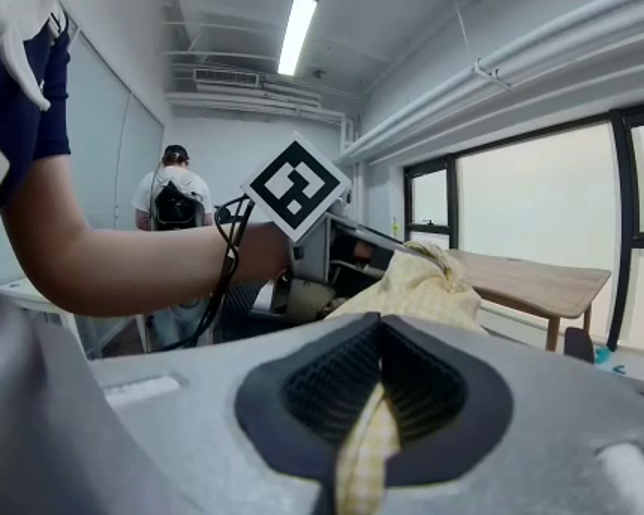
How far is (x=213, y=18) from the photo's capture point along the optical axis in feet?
6.282

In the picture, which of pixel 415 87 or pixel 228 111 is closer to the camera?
pixel 415 87

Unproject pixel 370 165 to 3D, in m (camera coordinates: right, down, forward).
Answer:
(0.831, -1.620, 3.721)

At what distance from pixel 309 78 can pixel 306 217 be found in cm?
427.1

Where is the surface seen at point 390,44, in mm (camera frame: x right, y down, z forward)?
(798, -2870, 2125)

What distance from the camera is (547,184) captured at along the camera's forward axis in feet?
4.223

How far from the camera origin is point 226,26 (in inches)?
73.78

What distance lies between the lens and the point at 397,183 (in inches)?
127.26

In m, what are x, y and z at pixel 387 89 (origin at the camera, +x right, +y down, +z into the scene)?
(0.904, -2.539, 2.727)

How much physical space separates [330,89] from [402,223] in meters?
2.759

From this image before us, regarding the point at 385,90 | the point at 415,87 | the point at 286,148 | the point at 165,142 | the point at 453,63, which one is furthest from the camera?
the point at 165,142

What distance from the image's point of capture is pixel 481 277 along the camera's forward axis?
1190 millimetres

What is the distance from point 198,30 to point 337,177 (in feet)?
12.887

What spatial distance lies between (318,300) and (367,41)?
3524mm

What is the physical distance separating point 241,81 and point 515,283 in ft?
13.883

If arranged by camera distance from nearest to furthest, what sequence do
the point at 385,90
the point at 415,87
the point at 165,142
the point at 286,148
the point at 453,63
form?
the point at 286,148 → the point at 453,63 → the point at 415,87 → the point at 385,90 → the point at 165,142

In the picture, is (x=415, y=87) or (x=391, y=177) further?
(x=391, y=177)

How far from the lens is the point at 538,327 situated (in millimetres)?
1530

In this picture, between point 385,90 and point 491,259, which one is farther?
point 385,90

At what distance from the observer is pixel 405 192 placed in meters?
3.263

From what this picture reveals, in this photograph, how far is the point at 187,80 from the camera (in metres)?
3.155

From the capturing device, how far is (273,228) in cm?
23.0

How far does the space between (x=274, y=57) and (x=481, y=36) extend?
8.837 ft
